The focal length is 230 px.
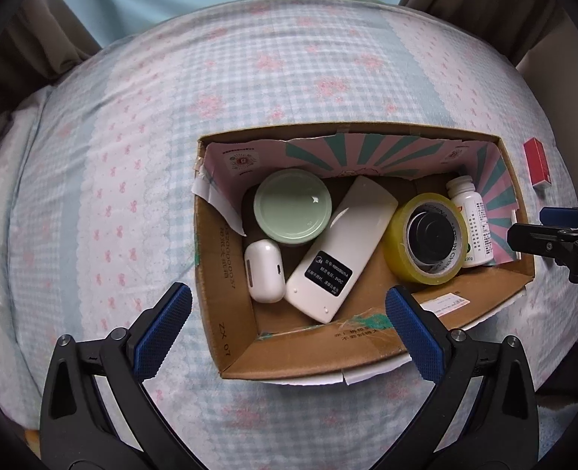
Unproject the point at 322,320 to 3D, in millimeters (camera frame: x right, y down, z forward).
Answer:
(33, 85, 216)

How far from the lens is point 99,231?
24.9 centimetres

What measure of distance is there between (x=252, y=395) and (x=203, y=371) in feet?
0.21

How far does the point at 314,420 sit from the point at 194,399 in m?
0.15

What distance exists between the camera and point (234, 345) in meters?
0.16

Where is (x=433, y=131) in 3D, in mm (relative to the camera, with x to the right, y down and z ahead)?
(131, -91, 162)

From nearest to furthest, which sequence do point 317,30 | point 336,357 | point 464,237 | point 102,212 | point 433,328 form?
point 433,328, point 336,357, point 464,237, point 102,212, point 317,30

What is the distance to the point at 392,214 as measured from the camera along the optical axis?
23.2 centimetres

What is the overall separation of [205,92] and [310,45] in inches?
8.01

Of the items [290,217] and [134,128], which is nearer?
[290,217]

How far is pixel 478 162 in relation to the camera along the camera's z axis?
0.20m

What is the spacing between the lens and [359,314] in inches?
8.72

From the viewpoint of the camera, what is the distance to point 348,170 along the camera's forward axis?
0.741 feet

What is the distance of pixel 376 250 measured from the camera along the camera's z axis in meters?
0.24

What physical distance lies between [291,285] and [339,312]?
0.06 meters

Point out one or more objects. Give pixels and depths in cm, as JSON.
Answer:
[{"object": "white pill bottle", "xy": [475, 223], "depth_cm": 20.2}, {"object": "white earbud case", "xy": [263, 272], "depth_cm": 21.0}, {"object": "yellow tape roll", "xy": [398, 238], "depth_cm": 21.0}, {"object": "white remote", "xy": [346, 246], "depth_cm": 22.5}, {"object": "pale green jar", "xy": [292, 210], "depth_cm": 20.7}, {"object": "open cardboard box", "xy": [228, 313], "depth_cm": 16.9}]

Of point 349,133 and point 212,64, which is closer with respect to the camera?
point 349,133

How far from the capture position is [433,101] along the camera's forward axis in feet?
0.94
